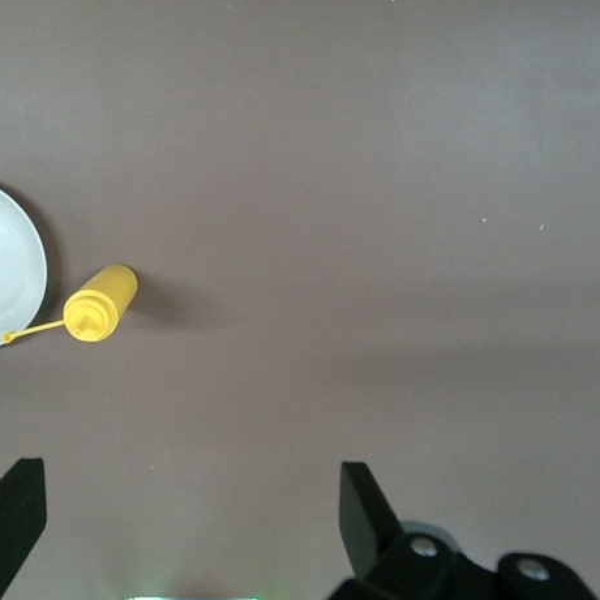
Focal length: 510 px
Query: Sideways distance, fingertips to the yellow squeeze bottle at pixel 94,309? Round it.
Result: Estimate: 0.10 metres left.
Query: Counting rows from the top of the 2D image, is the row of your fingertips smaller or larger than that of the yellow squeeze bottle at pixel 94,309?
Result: The row number is larger for the fingertips.
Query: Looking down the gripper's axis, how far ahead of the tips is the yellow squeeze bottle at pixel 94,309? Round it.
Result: 0.27 metres or so.
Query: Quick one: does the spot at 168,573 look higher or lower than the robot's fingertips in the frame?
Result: In the frame, the spot at 168,573 appears lower than the robot's fingertips.
